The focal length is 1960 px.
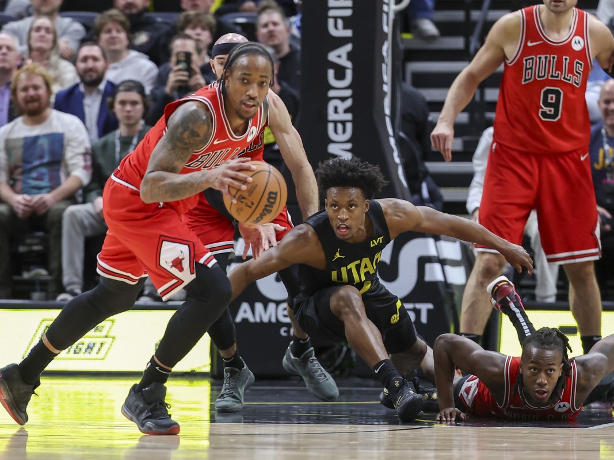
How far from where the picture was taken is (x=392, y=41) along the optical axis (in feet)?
46.6

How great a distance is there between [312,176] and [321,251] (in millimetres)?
407

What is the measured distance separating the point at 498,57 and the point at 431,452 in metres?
5.10

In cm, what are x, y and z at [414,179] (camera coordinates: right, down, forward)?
(83, -39, 1520)

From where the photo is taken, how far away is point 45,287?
16.0 m

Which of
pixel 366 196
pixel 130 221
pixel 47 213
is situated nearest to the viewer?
pixel 130 221

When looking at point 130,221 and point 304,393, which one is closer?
point 130,221

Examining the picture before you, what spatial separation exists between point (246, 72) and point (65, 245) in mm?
7042

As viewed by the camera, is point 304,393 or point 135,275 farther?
point 304,393

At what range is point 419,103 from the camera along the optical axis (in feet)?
54.0

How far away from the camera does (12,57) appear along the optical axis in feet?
55.8

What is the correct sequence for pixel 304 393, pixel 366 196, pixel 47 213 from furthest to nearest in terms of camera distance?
1. pixel 47 213
2. pixel 304 393
3. pixel 366 196

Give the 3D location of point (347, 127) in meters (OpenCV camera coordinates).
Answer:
(0.27, -0.69, 13.19)

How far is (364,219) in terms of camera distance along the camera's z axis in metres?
10.0

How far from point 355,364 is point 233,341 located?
3.03 metres

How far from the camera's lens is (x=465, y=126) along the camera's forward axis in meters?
18.0

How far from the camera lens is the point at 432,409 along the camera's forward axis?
10.4 metres

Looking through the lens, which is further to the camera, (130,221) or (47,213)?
(47,213)

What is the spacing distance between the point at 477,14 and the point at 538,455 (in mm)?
13505

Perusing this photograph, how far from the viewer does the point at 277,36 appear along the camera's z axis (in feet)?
55.7

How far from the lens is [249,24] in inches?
716

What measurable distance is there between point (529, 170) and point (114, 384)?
10.8 ft

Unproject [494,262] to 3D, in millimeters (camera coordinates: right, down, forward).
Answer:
(1038, 181, 10893)
